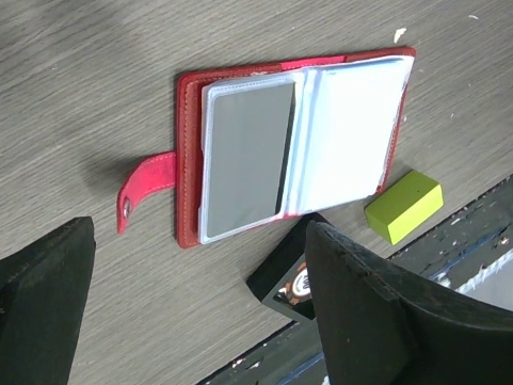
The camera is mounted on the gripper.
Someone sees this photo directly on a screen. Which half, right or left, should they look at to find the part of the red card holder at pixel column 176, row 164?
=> left
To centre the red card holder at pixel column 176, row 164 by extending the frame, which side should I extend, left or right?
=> left
